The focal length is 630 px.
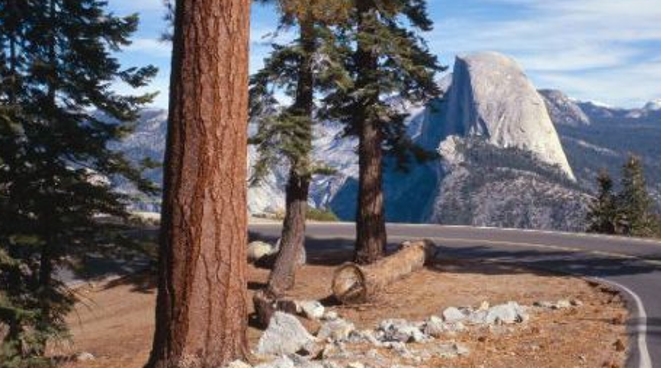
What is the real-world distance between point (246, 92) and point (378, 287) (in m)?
10.1

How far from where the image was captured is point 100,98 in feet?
43.8

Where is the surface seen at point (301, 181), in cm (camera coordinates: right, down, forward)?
(-71, -10, 1652)

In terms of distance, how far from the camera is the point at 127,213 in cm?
1345

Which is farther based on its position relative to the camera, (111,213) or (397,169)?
(397,169)

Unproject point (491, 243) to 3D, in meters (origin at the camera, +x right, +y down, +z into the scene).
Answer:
(6.84, 2.51, 26.24)

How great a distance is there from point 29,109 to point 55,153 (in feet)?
2.97

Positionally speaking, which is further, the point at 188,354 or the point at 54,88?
the point at 54,88

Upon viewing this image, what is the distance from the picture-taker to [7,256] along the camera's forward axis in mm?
11423

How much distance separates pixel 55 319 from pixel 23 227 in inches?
68.9

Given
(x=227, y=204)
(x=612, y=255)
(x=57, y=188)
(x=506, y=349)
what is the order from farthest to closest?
(x=612, y=255) → (x=57, y=188) → (x=506, y=349) → (x=227, y=204)

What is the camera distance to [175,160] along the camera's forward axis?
18.8 ft

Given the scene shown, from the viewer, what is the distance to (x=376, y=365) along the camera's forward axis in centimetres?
719

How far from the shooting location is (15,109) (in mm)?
11432

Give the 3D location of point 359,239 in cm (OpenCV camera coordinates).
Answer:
(90, 161, 1876)

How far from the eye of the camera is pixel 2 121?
1137cm

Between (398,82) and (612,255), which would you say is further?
(612,255)

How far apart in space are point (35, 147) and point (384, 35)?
27.3 feet

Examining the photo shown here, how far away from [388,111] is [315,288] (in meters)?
5.10

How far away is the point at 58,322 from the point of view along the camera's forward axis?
12.3 metres

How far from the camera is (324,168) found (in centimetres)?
1478

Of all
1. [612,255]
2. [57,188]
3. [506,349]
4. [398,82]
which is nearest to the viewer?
[506,349]

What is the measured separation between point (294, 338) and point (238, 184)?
317cm
